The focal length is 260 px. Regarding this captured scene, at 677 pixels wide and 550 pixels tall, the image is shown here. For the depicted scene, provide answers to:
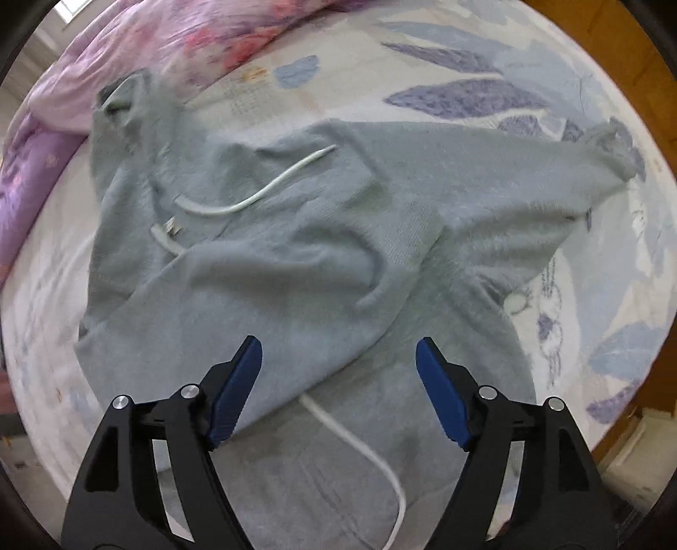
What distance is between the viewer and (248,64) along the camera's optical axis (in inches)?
9.58

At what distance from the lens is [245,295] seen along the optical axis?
7.56 inches

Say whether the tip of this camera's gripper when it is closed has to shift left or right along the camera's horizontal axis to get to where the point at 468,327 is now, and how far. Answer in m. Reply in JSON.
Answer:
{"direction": "right", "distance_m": 0.099}

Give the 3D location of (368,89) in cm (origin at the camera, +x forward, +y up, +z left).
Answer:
(22.3, 19.5, -3.0)

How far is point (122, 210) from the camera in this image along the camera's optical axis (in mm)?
196

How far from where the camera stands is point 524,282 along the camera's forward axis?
7.24 inches

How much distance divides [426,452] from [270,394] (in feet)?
0.443

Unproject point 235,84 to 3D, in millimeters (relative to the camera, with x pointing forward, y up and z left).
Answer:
(237, 233, 129)

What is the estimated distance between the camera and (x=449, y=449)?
0.167 m

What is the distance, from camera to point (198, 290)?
0.195 metres

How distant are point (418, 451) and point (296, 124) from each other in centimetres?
30.8

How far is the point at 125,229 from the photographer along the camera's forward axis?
19.8 centimetres

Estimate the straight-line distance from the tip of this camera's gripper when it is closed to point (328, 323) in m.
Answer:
0.055

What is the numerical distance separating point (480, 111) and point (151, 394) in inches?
17.56

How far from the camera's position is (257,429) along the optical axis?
6.91 inches

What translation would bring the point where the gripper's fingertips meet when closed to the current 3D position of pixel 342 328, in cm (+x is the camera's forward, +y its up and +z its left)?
(5.3, -0.4, -0.2)

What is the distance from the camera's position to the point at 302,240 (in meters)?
0.197

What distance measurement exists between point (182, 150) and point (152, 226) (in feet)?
0.284

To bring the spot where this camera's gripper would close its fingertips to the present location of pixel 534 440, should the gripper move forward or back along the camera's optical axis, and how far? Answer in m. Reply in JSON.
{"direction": "back", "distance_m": 0.076}

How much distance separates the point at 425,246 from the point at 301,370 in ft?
0.426

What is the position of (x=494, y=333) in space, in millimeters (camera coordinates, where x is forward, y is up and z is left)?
(178, -47, -124)

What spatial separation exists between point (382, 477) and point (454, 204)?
232 mm
